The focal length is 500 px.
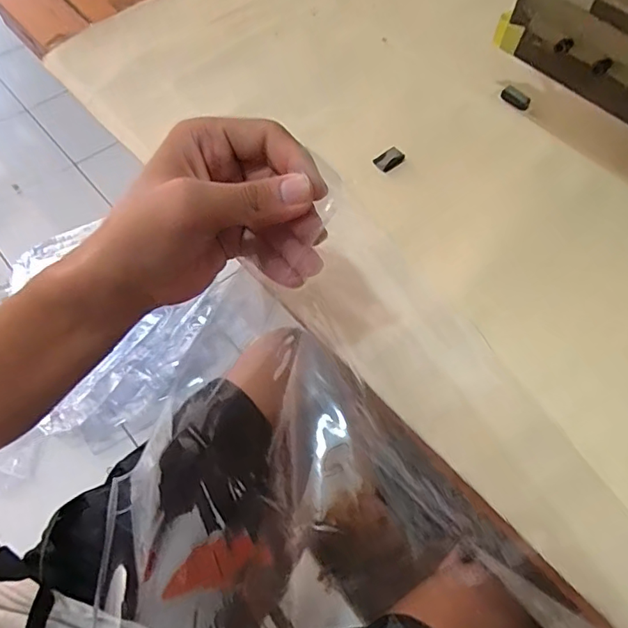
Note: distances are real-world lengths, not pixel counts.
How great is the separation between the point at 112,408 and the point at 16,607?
708mm

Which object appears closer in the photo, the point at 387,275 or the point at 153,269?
the point at 153,269

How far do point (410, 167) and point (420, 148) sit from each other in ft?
0.085

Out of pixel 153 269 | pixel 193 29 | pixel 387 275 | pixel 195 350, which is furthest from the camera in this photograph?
pixel 195 350

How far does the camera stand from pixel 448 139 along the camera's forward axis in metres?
0.405

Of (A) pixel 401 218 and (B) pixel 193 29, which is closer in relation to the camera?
(A) pixel 401 218

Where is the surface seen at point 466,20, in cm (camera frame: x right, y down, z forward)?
(14.6, -28.0, 47.9)

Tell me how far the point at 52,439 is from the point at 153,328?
0.324 meters

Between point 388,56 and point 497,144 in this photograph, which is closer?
point 497,144

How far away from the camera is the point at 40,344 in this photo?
0.275 metres

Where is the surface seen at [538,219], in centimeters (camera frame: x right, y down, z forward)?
(15.8, -6.7, 35.4)

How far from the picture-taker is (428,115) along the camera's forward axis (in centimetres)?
42.1

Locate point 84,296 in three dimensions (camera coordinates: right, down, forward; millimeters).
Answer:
(-113, -9, 248)

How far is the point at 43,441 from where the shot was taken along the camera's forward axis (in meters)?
1.095

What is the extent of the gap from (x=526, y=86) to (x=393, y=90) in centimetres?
11.6

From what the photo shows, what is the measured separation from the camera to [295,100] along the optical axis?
412mm

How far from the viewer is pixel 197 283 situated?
0.866 feet

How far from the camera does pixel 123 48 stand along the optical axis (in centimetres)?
43.7

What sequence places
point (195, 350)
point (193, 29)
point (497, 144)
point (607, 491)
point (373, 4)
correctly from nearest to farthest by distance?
point (607, 491) < point (497, 144) < point (193, 29) < point (373, 4) < point (195, 350)

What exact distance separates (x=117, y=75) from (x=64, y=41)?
8.0cm

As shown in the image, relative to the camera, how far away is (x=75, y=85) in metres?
0.420

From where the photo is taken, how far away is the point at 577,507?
0.256m

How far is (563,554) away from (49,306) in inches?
11.21
